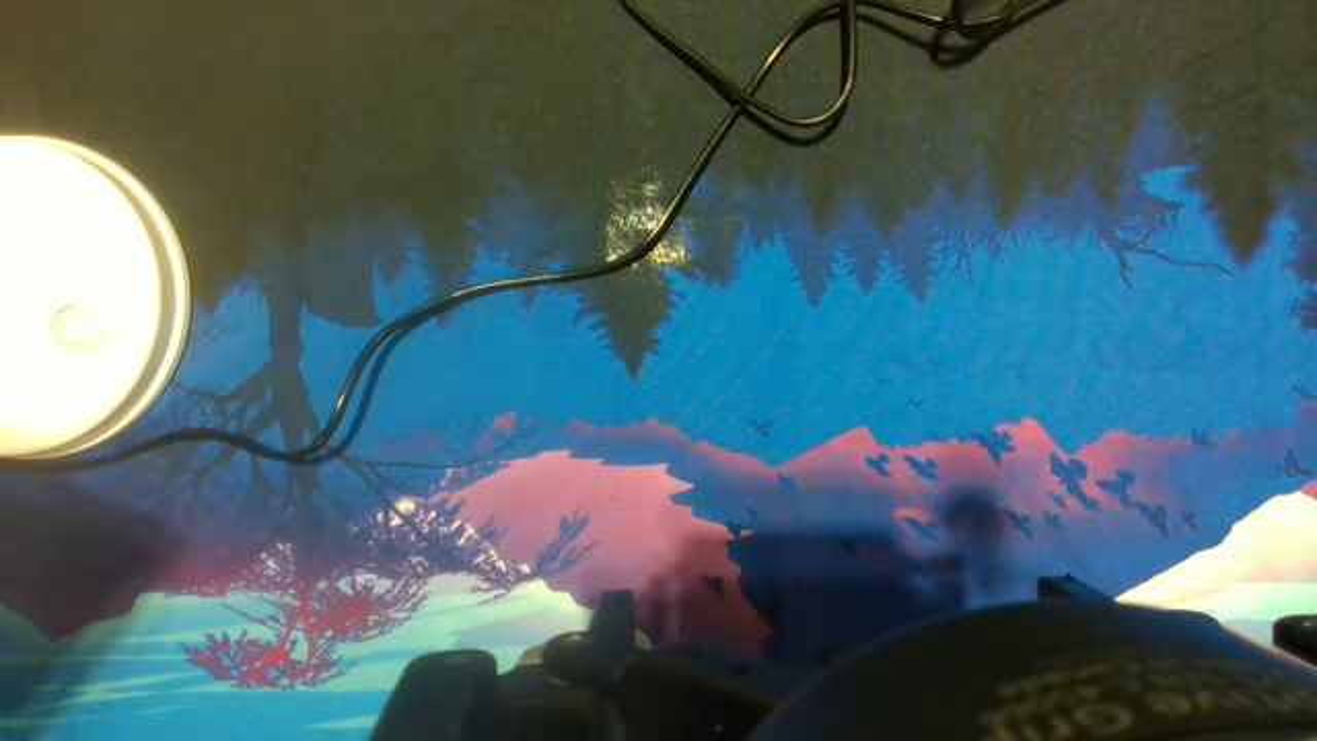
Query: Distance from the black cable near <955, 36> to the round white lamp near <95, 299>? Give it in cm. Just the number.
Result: 39.5
